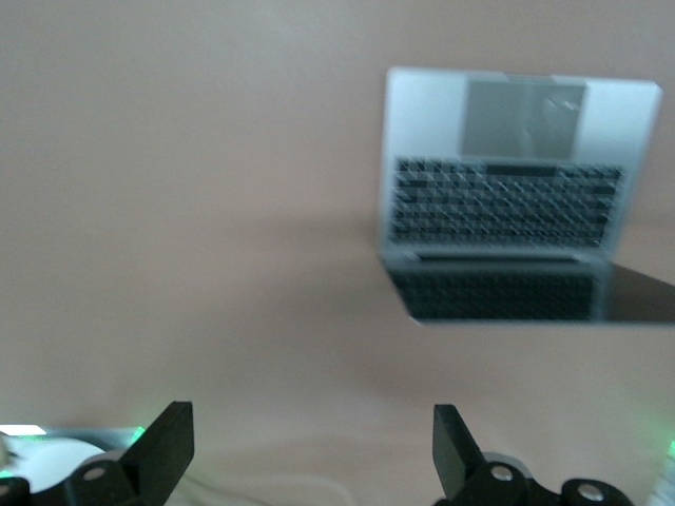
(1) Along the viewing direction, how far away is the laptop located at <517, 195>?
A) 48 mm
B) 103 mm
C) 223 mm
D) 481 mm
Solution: D
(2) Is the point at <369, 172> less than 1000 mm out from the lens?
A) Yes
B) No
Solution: A
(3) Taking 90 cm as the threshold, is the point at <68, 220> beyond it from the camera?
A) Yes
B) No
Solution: B
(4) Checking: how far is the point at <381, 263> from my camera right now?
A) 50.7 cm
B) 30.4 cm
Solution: A
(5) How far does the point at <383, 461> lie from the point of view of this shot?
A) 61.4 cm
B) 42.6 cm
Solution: A
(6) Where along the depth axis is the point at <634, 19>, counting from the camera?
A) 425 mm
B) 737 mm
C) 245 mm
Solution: A
